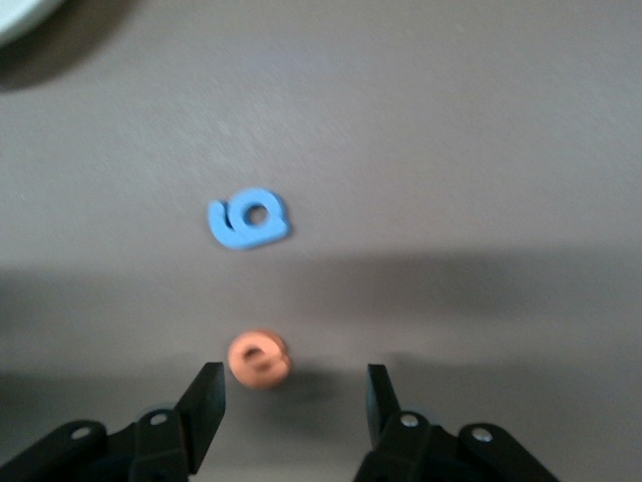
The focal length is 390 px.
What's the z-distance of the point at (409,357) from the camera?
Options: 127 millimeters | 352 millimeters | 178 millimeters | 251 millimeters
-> 178 millimeters
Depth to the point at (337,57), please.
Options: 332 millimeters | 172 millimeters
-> 172 millimeters
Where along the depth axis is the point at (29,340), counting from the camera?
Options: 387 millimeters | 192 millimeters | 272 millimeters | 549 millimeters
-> 192 millimeters
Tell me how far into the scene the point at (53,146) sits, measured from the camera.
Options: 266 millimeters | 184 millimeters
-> 184 millimeters
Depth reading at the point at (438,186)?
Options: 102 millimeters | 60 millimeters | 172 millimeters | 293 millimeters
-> 172 millimeters
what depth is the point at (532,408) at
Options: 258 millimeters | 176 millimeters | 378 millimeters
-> 176 millimeters
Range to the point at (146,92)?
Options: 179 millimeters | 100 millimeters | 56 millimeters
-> 179 millimeters
